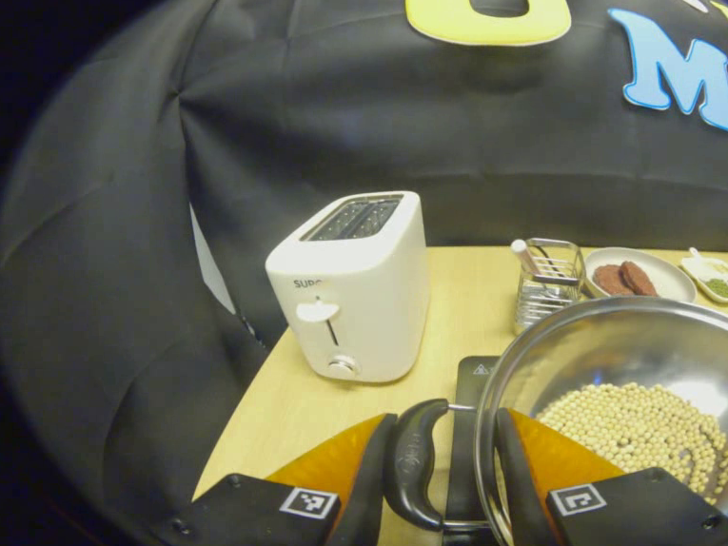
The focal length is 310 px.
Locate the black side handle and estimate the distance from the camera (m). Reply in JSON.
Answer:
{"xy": [411, 458], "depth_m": 0.103}

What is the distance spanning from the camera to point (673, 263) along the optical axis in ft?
1.296

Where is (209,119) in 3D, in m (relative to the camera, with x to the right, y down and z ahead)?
(-0.406, -0.413, 0.581)

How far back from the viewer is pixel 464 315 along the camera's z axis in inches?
16.97

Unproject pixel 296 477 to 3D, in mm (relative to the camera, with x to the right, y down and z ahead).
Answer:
(-30, 80, 83)

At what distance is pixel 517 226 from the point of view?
56.1 cm

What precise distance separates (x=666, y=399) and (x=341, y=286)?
1.061ft

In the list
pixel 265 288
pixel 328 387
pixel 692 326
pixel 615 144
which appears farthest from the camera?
pixel 265 288

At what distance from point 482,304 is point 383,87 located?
0.489m

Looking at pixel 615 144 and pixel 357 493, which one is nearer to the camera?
pixel 357 493

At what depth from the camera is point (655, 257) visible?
1.291ft

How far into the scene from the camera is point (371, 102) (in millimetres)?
503

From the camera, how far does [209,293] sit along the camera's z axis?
0.699m

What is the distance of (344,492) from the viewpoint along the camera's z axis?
0.074 meters

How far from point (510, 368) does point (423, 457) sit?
0.276 ft

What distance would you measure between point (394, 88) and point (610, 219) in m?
0.538

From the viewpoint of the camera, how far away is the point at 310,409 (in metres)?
0.317

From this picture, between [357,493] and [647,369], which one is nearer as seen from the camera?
[357,493]
